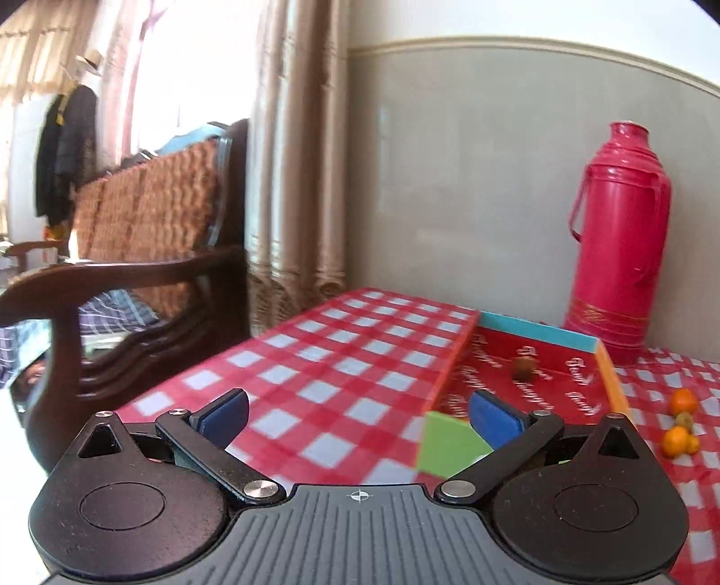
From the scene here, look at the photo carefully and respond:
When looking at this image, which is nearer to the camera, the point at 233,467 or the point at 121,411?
the point at 233,467

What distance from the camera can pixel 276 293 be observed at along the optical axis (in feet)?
2.104

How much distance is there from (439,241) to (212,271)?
465 millimetres

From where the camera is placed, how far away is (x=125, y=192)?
949 millimetres

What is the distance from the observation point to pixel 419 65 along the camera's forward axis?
20.91 inches

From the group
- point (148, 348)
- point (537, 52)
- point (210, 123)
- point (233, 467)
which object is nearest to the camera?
point (233, 467)

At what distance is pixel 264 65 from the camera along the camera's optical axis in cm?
53.6

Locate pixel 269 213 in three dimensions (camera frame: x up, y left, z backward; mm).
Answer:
(186, 171, -607)

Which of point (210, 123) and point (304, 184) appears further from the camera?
point (210, 123)

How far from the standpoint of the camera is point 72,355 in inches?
16.04

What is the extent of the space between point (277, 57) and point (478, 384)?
26.62 inches

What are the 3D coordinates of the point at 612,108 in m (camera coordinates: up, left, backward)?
(0.354, -0.443, -0.378)

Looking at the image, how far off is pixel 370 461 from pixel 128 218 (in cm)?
113.4

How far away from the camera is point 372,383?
337mm

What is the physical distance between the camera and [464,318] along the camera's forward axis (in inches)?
20.84

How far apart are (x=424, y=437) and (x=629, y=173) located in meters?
0.412

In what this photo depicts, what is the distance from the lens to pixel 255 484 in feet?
0.203

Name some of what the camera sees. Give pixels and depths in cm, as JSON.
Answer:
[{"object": "red box floor", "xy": [554, 383], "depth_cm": 33.6}]
